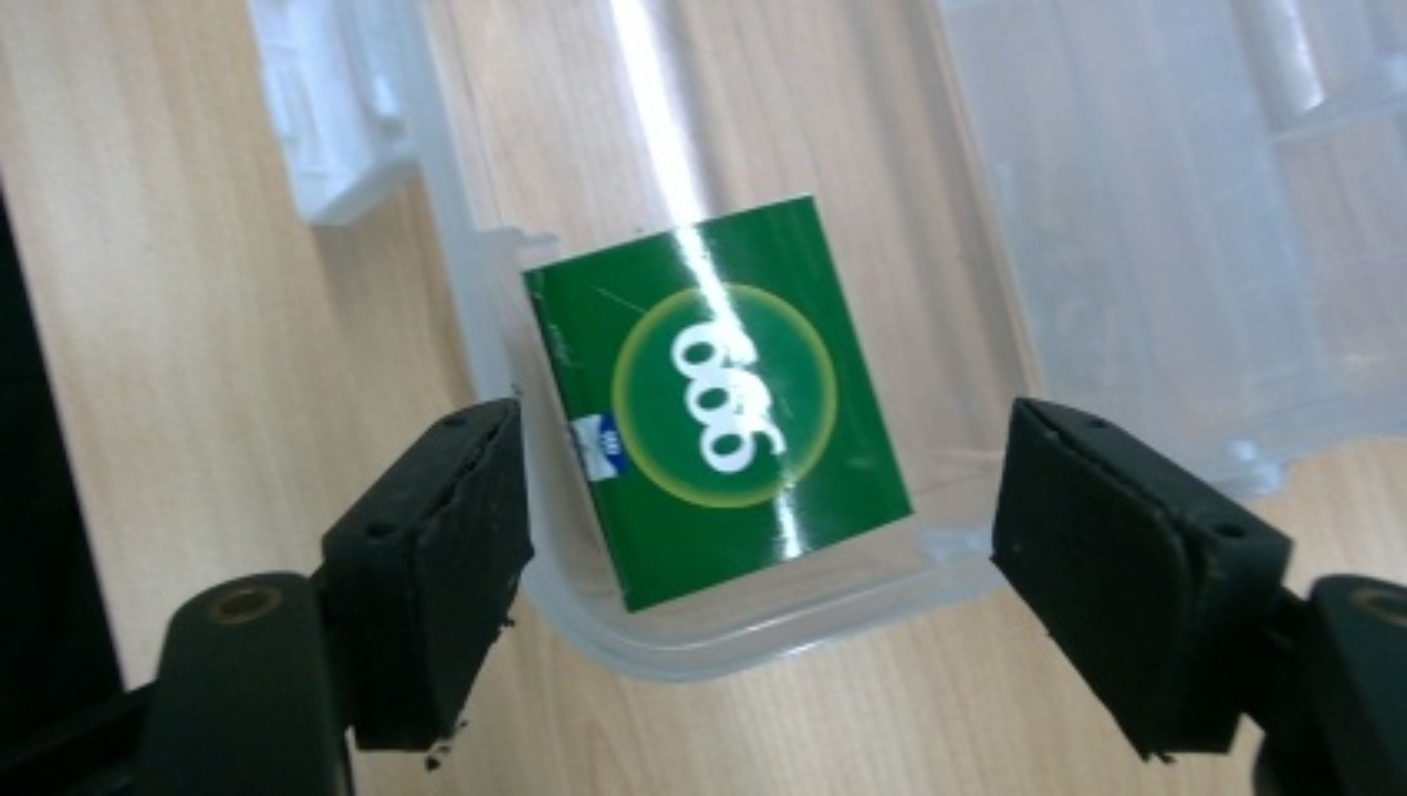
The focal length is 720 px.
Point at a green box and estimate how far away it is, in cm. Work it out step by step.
Position in the image: (741, 469)
Endpoints: (665, 232), (771, 564)
Size in the image = √((771 − 665)² + (564 − 232)²) = 349 px
Real size ≈ 8.3 cm
Depth = focal length × real size ÷ size in the image = 720 × 8.3 ÷ 349 = 17.1 cm
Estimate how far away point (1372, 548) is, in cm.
28.9
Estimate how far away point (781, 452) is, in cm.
17.3
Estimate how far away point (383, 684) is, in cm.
6.9
